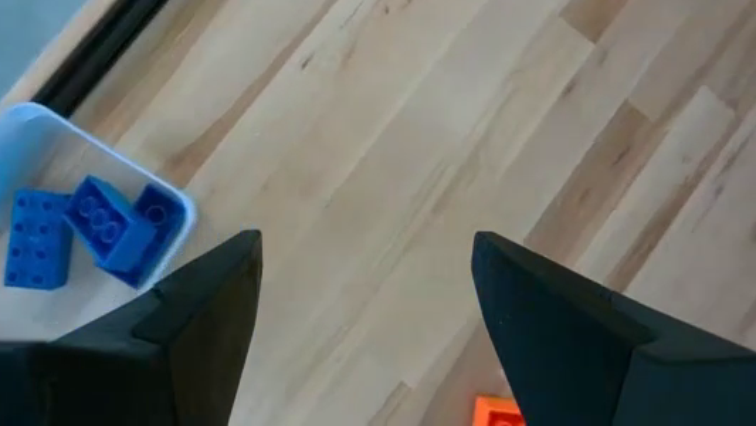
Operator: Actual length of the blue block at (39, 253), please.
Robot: 6.4 centimeters
